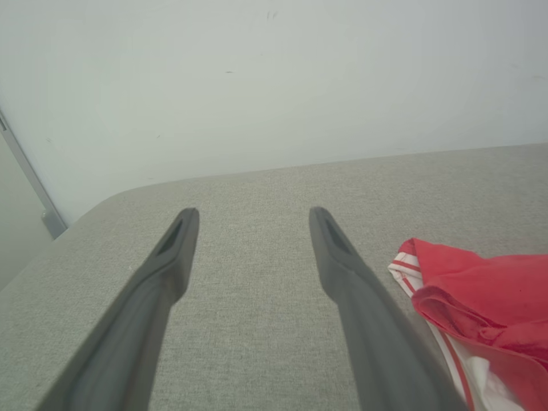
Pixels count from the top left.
> quick check: pixel (x=347, y=27) or pixel (x=45, y=291) closer to cam?
A. pixel (x=45, y=291) B. pixel (x=347, y=27)
A
> How far from pixel (x=366, y=160) is pixel (x=45, y=291)?
A. 491 millimeters B. 812 millimeters
A
> quick check: pixel (x=23, y=53) or pixel (x=356, y=218) closer to cam?
A. pixel (x=23, y=53) B. pixel (x=356, y=218)
B
> I want to know how far pixel (x=503, y=293) is from the camera.
A. 87 millimeters B. 190 millimeters C. 129 millimeters
B
> whats closer to the camera pixel (x=423, y=72) or pixel (x=366, y=160)
A. pixel (x=423, y=72) B. pixel (x=366, y=160)
B
